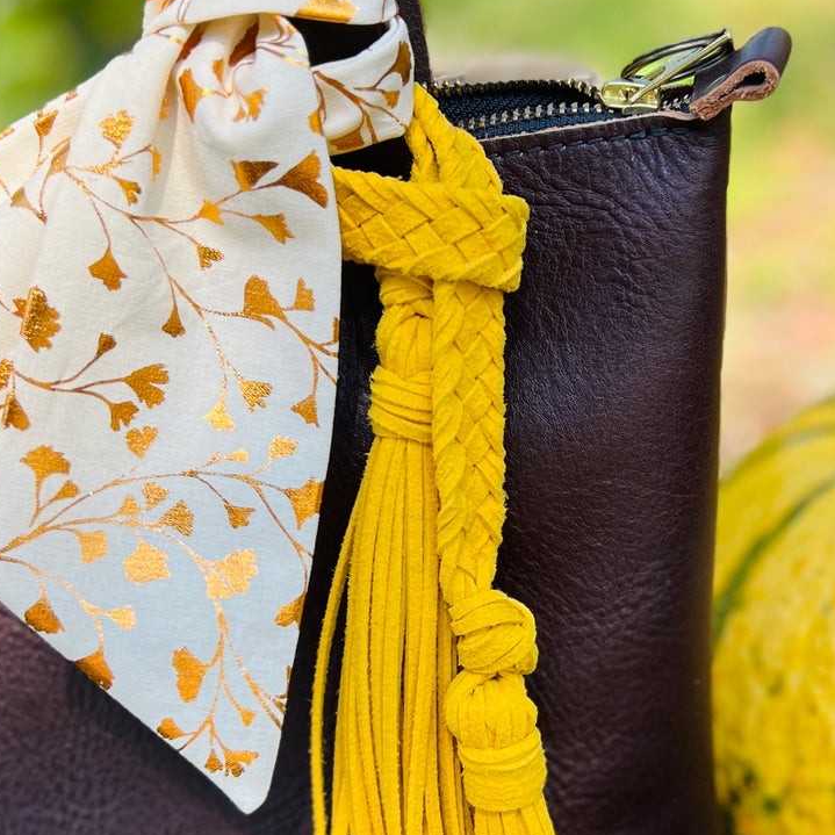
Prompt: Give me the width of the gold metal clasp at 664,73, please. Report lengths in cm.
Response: The true width of the gold metal clasp at 664,73 is 1.3 centimeters.

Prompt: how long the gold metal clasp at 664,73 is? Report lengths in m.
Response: Along its longest axis, the gold metal clasp at 664,73 measures 0.036 meters.

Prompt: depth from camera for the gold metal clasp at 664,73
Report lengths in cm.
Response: The camera sees the gold metal clasp at 664,73 at a depth of 58.1 centimeters.

